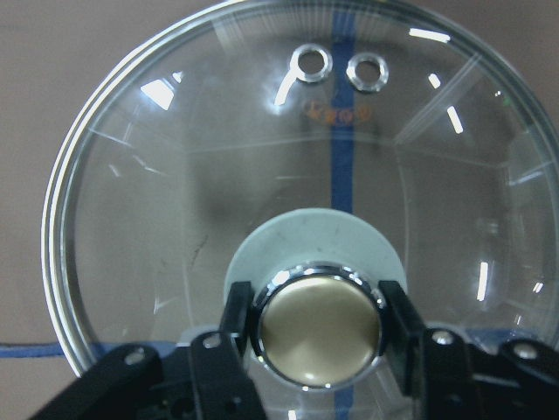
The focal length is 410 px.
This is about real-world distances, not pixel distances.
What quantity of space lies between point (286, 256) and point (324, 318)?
0.092 feet

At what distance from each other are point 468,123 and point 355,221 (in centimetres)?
8.1

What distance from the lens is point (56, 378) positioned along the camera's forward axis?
212mm

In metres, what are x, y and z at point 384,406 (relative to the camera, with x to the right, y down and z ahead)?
(0.052, 0.105, 0.216)

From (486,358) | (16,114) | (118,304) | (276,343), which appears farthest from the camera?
(118,304)

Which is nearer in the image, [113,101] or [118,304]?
[113,101]

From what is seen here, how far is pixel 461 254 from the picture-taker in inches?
7.94

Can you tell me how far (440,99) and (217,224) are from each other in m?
0.118

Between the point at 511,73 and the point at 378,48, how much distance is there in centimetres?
6.1

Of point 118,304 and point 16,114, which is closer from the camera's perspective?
point 16,114

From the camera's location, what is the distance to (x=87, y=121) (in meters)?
0.183

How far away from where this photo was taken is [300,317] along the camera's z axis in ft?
0.425

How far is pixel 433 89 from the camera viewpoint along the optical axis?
0.604 ft

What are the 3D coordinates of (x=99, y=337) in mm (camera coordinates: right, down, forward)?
(-95, 65, 207)

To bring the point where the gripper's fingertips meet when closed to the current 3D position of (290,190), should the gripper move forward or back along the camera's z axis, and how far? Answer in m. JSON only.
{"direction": "forward", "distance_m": 0.033}

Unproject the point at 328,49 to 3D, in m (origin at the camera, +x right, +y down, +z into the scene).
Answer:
(0.019, -0.069, 0.179)

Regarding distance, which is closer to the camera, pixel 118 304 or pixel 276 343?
pixel 276 343

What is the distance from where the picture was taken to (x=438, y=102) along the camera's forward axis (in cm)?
18.5

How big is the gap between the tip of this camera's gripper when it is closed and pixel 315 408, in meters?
0.088

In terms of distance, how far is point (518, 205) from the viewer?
0.197m

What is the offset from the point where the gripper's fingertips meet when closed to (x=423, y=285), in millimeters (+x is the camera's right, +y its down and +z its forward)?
(57, 0, 46)

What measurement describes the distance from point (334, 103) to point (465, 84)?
0.060 m

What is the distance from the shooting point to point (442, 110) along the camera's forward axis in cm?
18.6

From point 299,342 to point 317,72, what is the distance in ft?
0.378

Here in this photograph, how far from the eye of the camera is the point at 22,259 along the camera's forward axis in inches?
7.77

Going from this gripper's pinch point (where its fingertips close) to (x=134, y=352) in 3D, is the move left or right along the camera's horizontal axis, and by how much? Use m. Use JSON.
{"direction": "left", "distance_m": 0.050}

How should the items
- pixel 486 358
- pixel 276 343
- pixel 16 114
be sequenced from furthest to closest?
pixel 16 114 → pixel 276 343 → pixel 486 358
